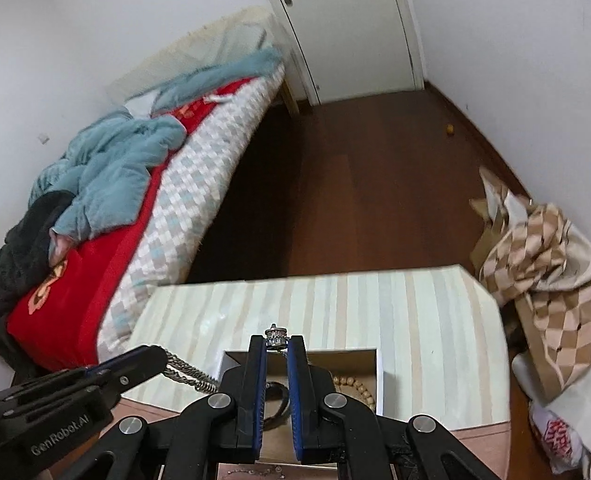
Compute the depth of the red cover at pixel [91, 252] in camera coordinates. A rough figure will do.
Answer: Roughly 61 centimeters.
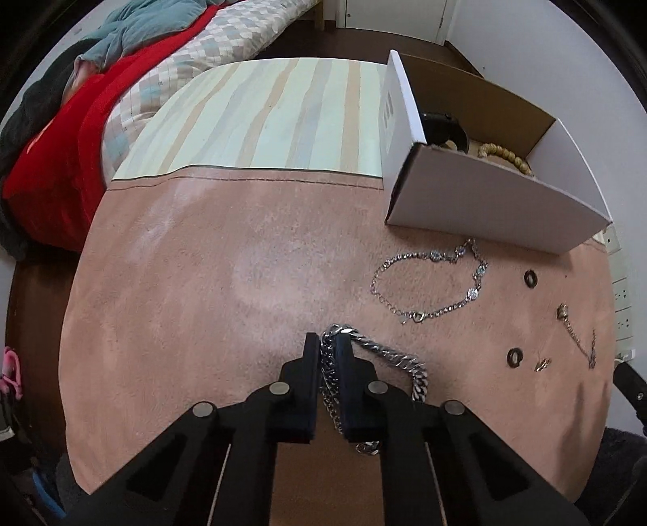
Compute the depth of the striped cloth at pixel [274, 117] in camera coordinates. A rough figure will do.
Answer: Roughly 18 centimeters.
